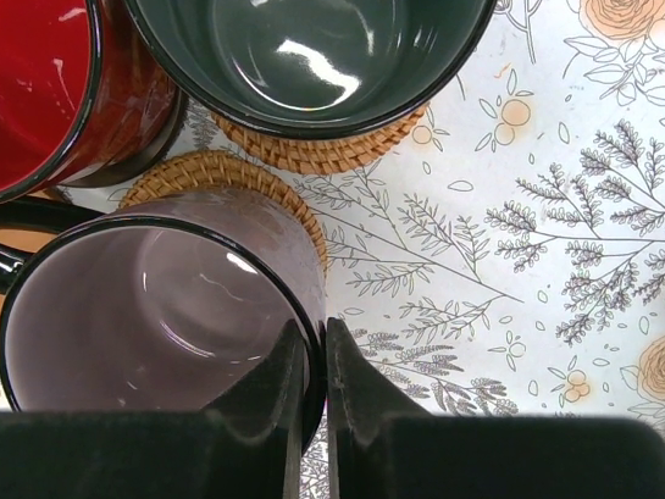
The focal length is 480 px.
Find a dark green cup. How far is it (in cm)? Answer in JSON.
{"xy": [309, 31], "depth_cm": 19.1}
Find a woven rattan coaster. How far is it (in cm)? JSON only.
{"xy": [236, 177], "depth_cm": 20.7}
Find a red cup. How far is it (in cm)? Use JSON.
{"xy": [4, 79], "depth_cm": 18.4}
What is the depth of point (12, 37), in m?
0.18
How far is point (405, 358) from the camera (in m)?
0.24
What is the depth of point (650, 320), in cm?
23.7
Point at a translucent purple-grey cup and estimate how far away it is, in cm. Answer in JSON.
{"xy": [150, 323], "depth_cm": 18.0}
